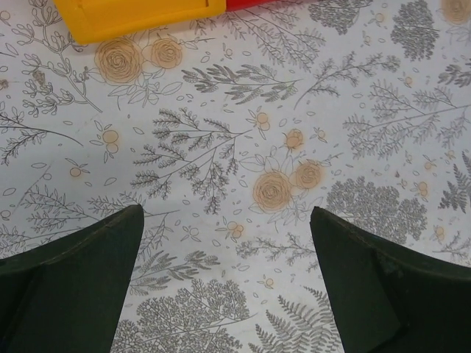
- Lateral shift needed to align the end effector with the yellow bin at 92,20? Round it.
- 11 cm to the left
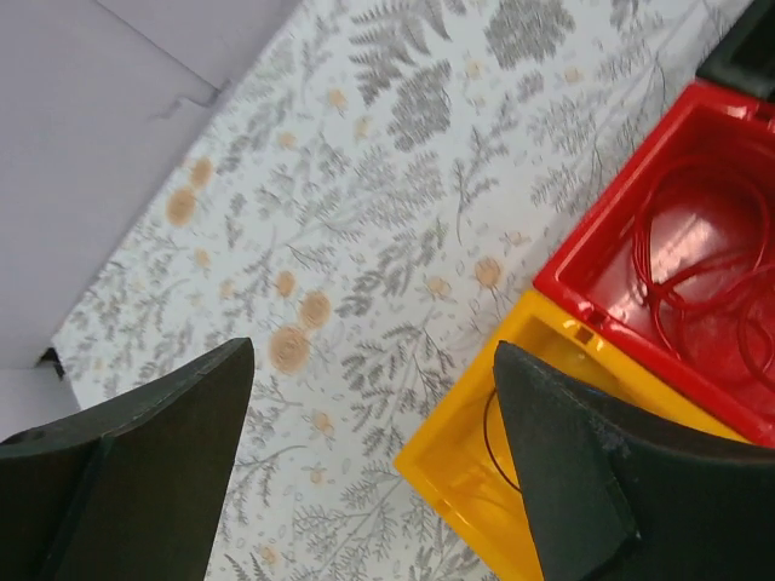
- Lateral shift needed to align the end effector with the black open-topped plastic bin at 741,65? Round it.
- 16 cm to the right
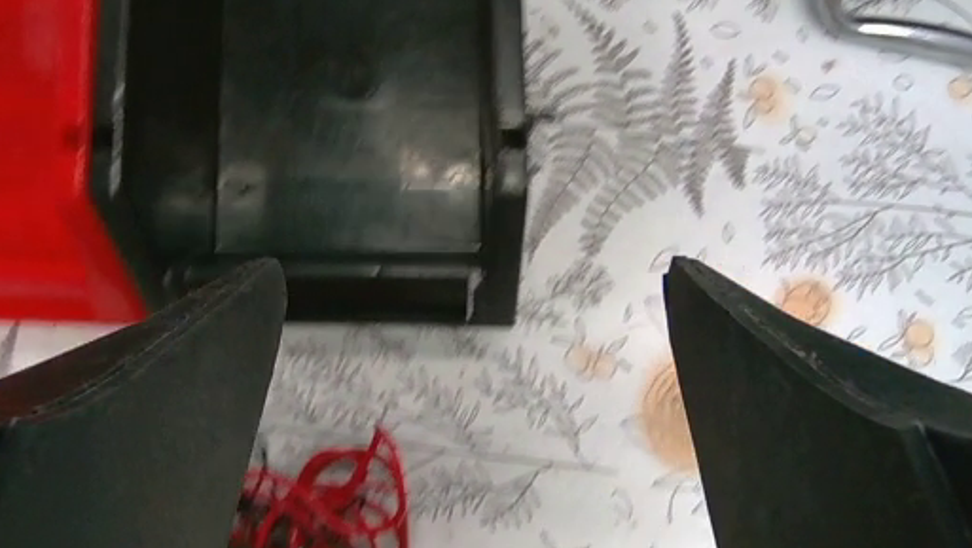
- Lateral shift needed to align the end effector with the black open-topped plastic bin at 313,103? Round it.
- 6 cm to the left
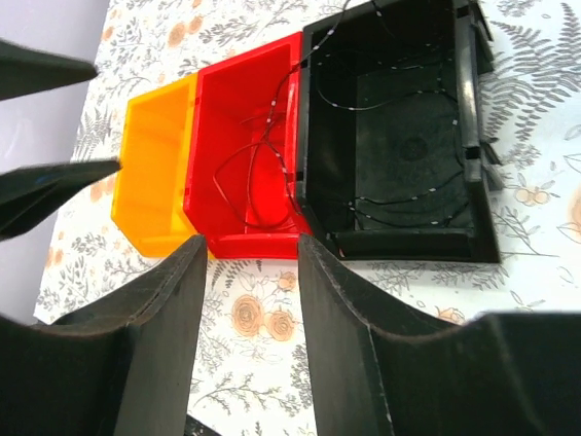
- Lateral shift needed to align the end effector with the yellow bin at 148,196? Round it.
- 12 cm to the left
